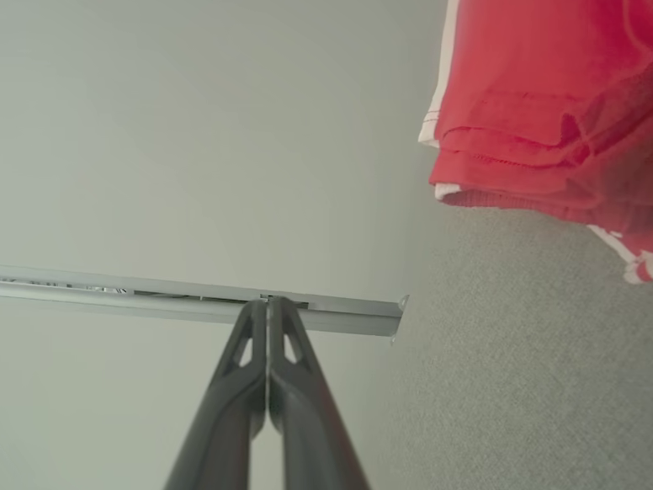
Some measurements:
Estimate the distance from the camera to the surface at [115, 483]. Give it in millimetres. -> 879 millimetres
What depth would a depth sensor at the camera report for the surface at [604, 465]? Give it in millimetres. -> 165 millimetres
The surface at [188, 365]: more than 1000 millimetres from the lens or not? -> no
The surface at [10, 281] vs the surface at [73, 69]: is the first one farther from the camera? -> yes
